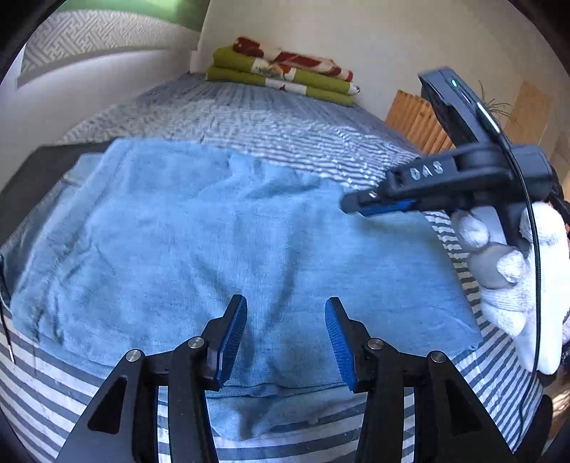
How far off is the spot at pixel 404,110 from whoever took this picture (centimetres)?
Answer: 117.0
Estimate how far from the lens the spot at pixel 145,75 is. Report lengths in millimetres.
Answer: 684
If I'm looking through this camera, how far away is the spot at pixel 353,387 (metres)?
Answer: 0.062
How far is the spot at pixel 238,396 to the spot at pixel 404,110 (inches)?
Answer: 67.0
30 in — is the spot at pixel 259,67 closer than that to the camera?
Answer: No.
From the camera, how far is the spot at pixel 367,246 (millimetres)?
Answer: 235
